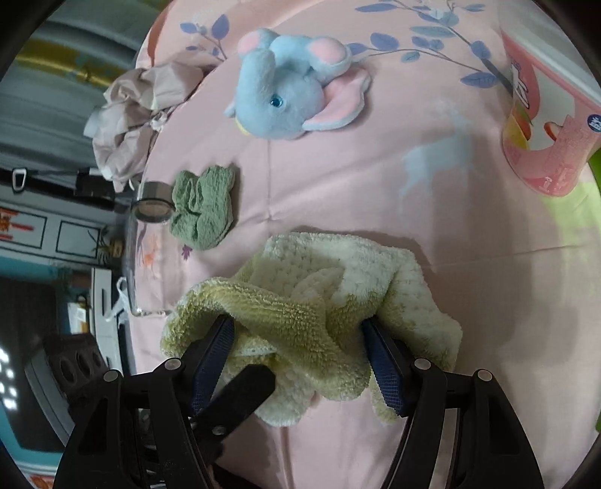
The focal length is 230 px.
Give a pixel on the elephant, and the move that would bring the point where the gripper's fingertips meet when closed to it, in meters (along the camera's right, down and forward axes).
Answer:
(289, 98), offset (-0.007, -0.142, -0.001)

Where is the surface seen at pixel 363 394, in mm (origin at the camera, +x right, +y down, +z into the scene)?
(38, 79, 114)

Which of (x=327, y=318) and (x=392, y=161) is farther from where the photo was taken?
(x=392, y=161)

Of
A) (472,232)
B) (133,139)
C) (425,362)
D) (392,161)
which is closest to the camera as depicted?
(425,362)

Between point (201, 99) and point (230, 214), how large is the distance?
288mm

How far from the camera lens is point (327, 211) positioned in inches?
5.77

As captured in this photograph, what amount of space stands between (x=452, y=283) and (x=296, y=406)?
0.109 meters

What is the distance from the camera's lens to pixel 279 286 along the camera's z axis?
4.83 inches

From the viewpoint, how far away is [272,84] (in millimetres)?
117

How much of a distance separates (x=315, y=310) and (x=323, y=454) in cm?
11.7

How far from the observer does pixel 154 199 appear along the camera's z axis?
9.47 inches

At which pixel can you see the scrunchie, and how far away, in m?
(203, 207), 0.204 m

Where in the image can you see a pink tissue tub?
[545, 113]

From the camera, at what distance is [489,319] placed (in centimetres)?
8.3

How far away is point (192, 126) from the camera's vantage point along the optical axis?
29.9 centimetres

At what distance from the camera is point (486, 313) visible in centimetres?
8.5

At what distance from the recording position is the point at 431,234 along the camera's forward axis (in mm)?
108

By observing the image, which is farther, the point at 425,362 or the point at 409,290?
the point at 409,290

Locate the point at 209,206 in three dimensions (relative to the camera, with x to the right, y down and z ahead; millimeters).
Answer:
(-81, -46, 196)

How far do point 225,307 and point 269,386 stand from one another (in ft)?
0.149
